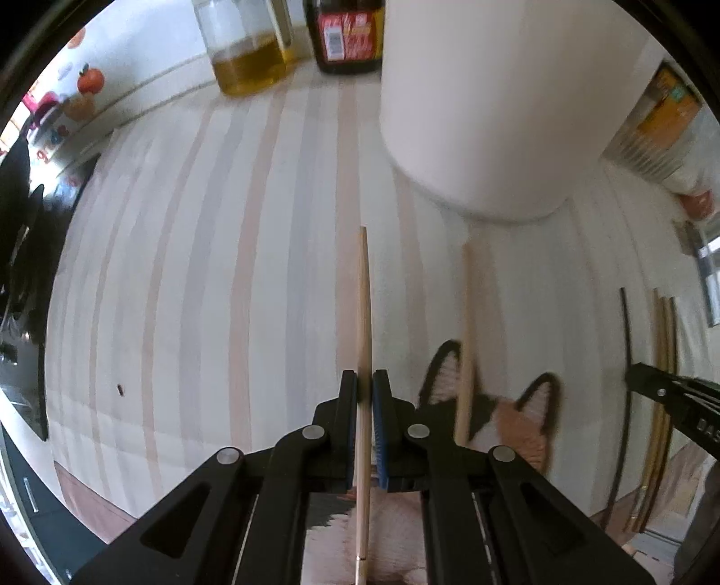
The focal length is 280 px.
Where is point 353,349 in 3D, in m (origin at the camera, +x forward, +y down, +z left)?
(0.148, 0.022, 0.005)

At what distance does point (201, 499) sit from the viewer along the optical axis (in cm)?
5.0

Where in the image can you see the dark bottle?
[346, 35]

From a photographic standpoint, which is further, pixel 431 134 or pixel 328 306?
pixel 328 306

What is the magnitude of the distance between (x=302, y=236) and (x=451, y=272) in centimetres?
9.2

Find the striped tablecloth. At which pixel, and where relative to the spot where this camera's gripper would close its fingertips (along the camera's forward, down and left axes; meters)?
[189, 288], offset (0.028, -0.048, 0.115)

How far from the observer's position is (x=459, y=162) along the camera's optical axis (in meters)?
0.123

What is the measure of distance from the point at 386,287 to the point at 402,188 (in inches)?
2.78

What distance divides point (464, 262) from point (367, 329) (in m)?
0.073

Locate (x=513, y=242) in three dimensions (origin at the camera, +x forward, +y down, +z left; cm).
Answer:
(16.1, -4.3, -9.9)

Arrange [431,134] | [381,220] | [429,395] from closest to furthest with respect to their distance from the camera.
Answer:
[431,134] < [429,395] < [381,220]

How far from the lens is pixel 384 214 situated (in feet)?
0.545

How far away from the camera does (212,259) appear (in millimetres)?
162

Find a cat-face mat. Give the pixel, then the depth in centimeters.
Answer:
(522, 418), 13.5 centimeters

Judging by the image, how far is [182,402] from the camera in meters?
0.142

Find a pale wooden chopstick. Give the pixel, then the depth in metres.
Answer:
(363, 296), 0.141 metres

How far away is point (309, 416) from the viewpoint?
0.141m

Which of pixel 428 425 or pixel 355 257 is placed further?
pixel 355 257

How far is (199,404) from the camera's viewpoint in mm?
141

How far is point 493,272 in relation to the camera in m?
0.157

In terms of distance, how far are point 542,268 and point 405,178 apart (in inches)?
4.38
